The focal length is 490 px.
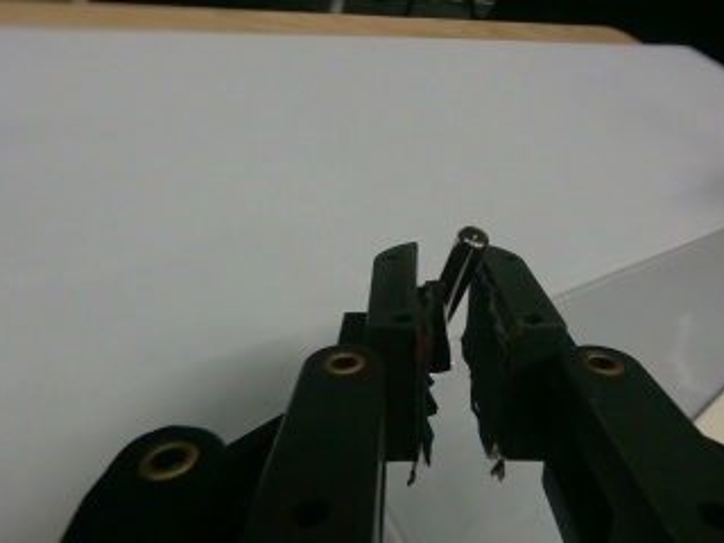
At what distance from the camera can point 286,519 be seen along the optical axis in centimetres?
4.8

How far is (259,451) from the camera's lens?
67 mm

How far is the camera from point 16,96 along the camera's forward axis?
0.673ft

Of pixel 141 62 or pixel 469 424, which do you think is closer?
pixel 469 424

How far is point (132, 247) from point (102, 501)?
123mm

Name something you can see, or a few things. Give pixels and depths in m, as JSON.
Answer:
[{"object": "screw", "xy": [462, 263], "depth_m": 0.097}]

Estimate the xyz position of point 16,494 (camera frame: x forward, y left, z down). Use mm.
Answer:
(110, 74, 48)

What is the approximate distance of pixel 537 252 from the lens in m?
0.206

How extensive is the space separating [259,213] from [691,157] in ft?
0.965

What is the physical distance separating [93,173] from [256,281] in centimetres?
7.5

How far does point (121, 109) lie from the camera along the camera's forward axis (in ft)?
0.701

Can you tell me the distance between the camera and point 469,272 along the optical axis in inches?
3.85

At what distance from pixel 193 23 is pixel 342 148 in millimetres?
164

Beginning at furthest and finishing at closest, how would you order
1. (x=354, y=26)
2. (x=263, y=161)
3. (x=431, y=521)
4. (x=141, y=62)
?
(x=354, y=26), (x=141, y=62), (x=263, y=161), (x=431, y=521)

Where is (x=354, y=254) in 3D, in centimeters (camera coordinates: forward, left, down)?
(18.2, 0.3, -0.6)

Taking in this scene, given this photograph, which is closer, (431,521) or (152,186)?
(431,521)

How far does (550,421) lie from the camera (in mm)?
75

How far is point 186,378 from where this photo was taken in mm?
136
